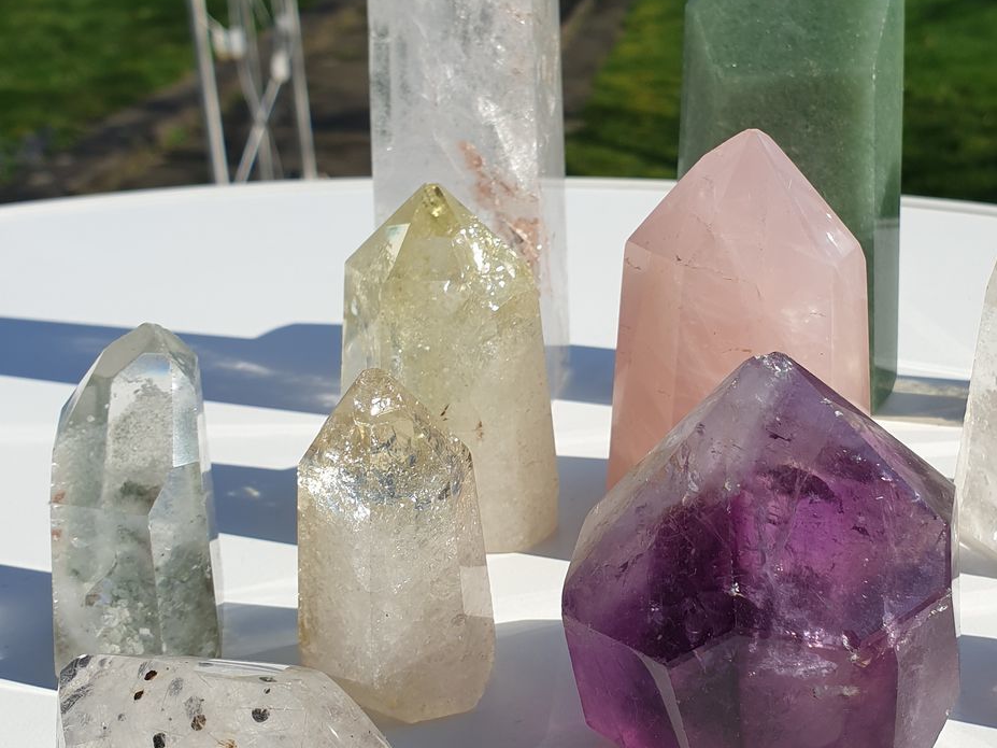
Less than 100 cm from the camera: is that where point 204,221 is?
Yes.

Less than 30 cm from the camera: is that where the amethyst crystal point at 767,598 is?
No.

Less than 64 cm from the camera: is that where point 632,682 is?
Yes.

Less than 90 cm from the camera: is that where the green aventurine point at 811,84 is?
Yes.

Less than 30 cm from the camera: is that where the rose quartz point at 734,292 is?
No.

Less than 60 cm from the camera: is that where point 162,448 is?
Yes.

